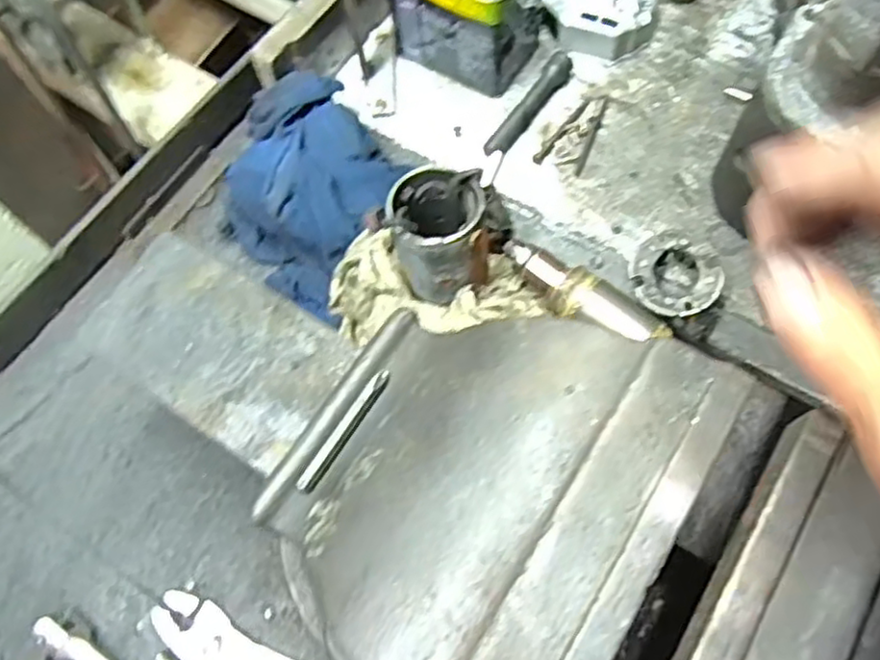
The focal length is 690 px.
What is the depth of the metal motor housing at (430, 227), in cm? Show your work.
Edge pixels: (436, 167), (436, 304)
Actual size ≈ 11.2 cm
Size in the image = 304 - 167 = 137 px
Distance from the camera = focal length * actual size / size in the image = 690 * 11.2 / 137 = 56.4 cm
